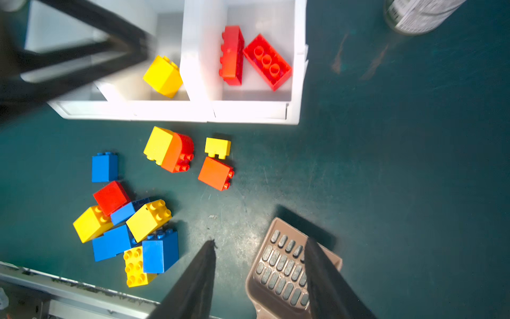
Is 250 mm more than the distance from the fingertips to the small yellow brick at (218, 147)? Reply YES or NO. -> YES
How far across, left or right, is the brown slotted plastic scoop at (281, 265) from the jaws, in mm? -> Best guess: 36 mm to the right.
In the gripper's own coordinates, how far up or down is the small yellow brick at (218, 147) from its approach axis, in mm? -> You'd move 22 mm down.
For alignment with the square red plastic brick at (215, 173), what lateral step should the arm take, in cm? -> I'd say 5.3 cm to the left.
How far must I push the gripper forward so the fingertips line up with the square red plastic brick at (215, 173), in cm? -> Around 14.6 cm to go.
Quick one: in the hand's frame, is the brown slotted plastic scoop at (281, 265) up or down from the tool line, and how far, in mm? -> The gripper should go 144 mm down.
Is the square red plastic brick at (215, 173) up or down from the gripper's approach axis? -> It's down.
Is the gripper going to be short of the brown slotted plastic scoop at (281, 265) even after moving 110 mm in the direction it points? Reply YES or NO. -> NO
